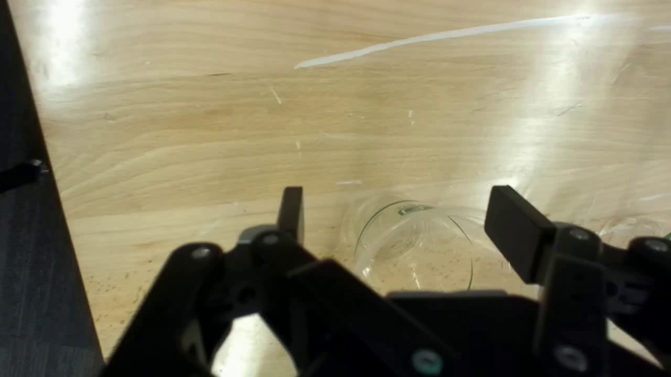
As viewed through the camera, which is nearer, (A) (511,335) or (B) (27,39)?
(A) (511,335)

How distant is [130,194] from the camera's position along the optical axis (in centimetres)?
27.7

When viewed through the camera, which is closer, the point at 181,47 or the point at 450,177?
the point at 181,47

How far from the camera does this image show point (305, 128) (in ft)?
0.909

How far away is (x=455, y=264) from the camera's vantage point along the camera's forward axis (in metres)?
0.306

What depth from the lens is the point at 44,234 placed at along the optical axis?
1011 mm

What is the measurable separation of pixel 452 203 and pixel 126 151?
241 millimetres

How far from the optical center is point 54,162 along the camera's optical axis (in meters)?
0.268

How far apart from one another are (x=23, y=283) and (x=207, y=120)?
3.649 ft

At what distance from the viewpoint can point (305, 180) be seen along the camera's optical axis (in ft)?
0.935

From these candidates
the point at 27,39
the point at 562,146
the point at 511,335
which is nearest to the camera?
the point at 511,335

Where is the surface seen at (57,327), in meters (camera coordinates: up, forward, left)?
(-0.384, 1.074, 0.779)

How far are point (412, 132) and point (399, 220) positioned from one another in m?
0.068

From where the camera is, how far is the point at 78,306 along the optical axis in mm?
1067

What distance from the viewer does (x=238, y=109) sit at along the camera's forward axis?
0.888 feet

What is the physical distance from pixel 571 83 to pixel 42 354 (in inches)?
54.91

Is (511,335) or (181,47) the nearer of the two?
(511,335)

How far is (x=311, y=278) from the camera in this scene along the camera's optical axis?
0.091 meters

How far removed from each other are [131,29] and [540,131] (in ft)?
0.973

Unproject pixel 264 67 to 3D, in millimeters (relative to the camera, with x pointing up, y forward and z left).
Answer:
(85, 266, 50)

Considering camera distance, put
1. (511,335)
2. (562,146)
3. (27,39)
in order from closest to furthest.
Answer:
(511,335)
(27,39)
(562,146)

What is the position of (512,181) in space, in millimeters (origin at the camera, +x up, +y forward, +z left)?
(6, 297, -136)

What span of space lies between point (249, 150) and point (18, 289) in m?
1.138
